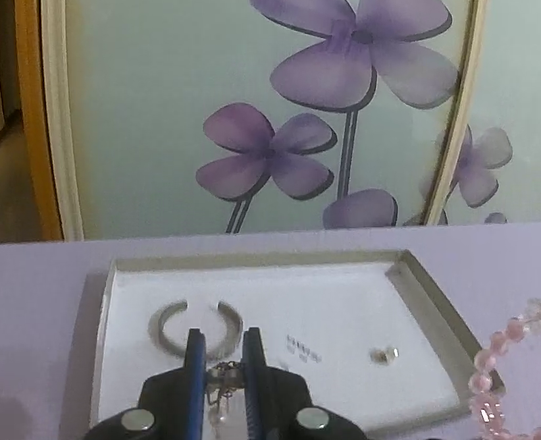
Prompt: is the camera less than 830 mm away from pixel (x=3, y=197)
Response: No

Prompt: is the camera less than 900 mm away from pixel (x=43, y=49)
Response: Yes

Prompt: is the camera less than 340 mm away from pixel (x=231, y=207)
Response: No

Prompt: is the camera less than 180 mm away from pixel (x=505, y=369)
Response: No

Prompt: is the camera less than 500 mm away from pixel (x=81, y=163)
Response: No

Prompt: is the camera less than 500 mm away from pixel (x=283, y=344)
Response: Yes

